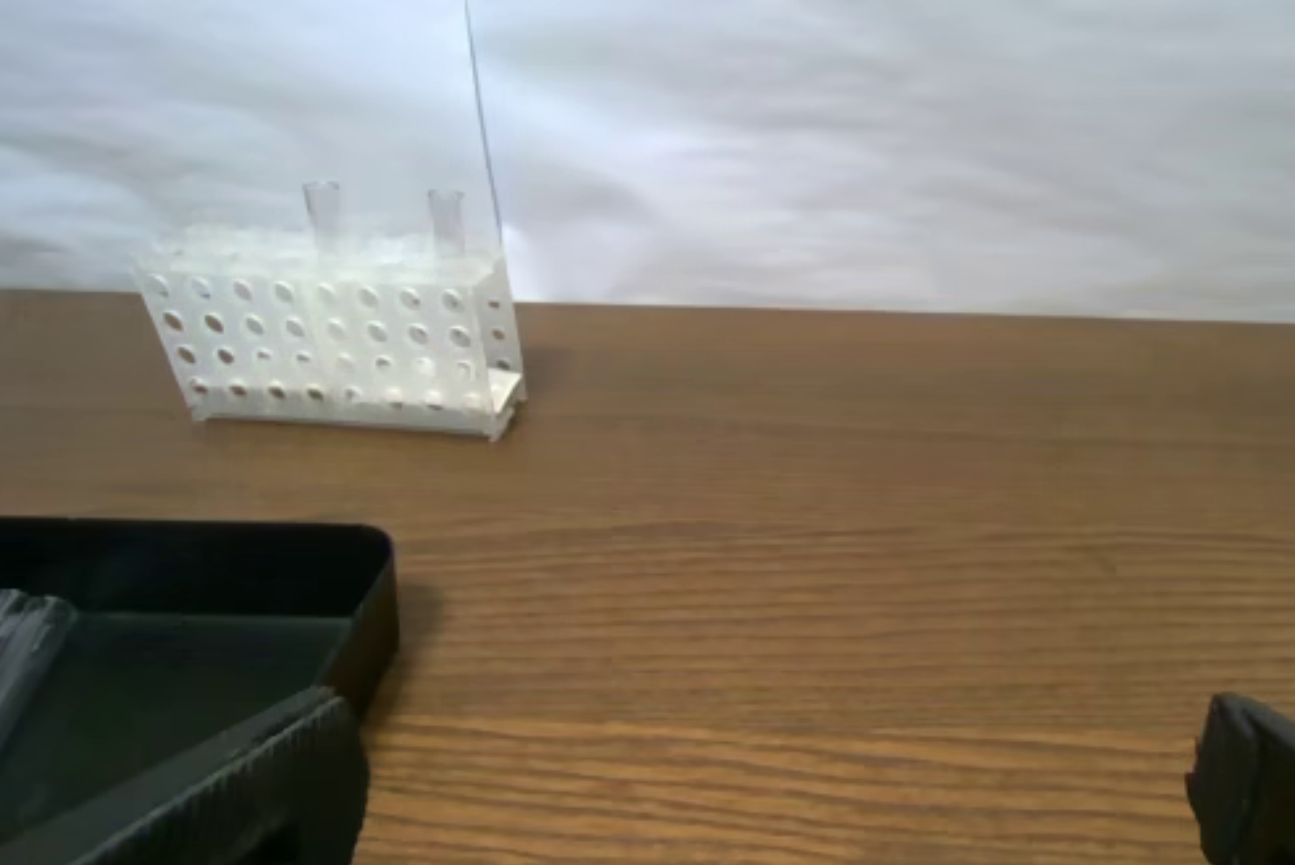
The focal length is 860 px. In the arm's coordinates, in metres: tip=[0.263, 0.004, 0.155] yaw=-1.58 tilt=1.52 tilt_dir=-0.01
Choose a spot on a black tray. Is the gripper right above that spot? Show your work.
Black tray: pixel (240, 613)
Spot straight below the gripper: below the image
Gap right in the image: about -0.218 m
Gap up in the image: about 0.194 m
Image right, in the arm's axes = (cos(yaw), sin(yaw)) = (cos(-1.58), sin(-1.58)) = (-0.009, -1.000)
Image up, in the arm's axes = (-sin(yaw), cos(yaw)) = (1.000, -0.009)
Move = gap right * image right + gap up * image up = -0.218 * (-0.009, -1.000) + 0.194 * (1.000, -0.009) = (0.196, 0.216) m
Goal = tip + move = (0.263, 0.004) + (0.196, 0.216) = (0.459, 0.220) m
Length of the move = sqrt(0.196^2 + 0.216^2) = 0.292 m
Lined up (within 0.02 m)? 0.292 >= 0.02, so no
